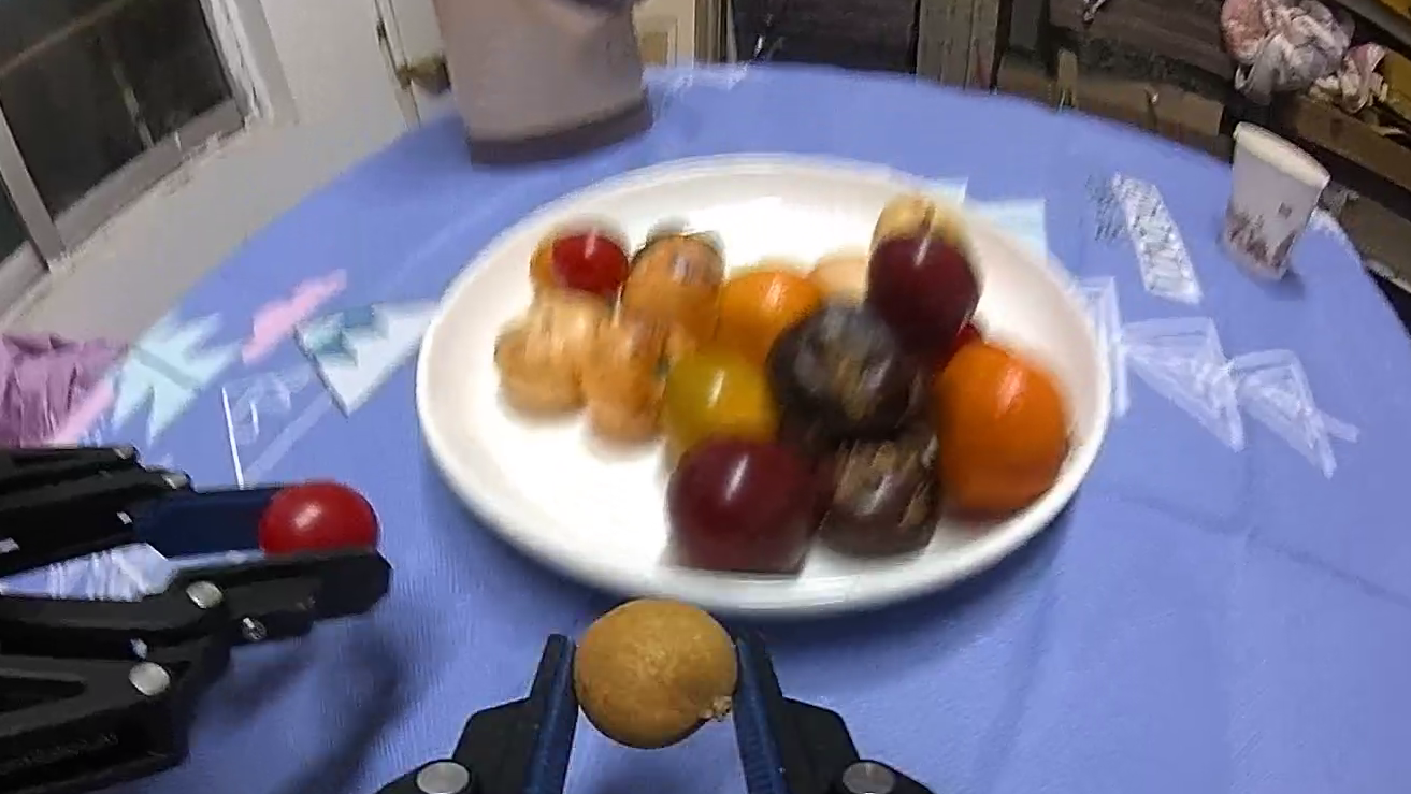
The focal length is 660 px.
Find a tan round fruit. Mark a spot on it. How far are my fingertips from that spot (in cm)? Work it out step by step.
Where the fingertips would meet: at (657, 675), depth ≈ 12.9 cm
Tan round fruit: at (658, 673), depth ≈ 10.7 cm
Forward = object depth - fingertip depth = 10.7 - 12.9 = -2.2 cm
Right of the fingertips ≈ 0.0 cm
Down from the fingertips ≈ -0.7 cm
Straight-line distance = sqrt(forward^2 + right^2 + down^2) = sqrt((-2.2)^2 + 0.0^2 + (-0.7)^2) = 2.3 cm
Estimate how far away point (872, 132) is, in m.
0.42
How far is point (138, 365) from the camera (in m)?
0.35
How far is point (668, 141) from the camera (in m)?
0.45
